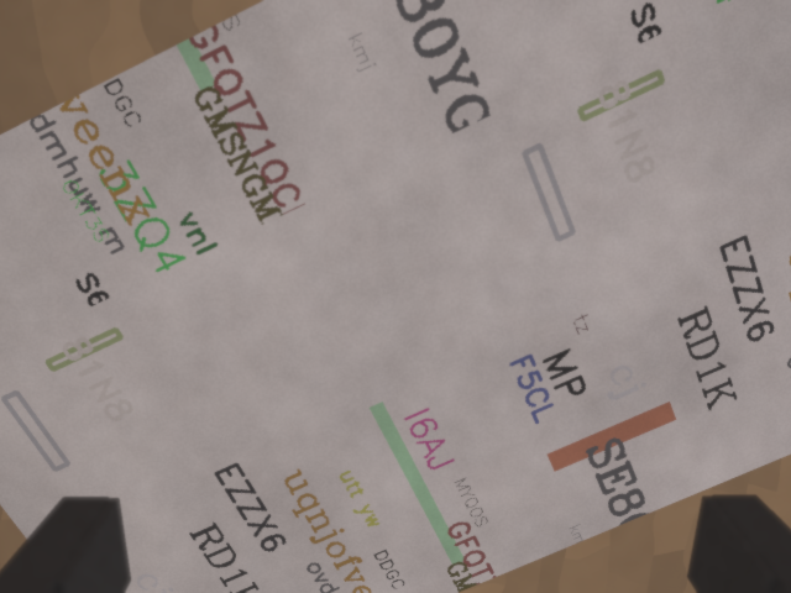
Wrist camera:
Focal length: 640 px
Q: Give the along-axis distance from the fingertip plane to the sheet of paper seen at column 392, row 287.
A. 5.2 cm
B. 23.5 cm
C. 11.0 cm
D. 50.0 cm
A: C.
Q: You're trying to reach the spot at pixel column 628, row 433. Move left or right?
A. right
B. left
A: A.
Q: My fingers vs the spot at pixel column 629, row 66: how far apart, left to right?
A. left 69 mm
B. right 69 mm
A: B.
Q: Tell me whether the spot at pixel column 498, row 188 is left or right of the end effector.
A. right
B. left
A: A.
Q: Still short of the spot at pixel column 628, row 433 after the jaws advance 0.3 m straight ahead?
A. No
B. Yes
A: A.
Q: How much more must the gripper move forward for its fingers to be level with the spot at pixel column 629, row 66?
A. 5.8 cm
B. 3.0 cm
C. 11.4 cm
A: C.
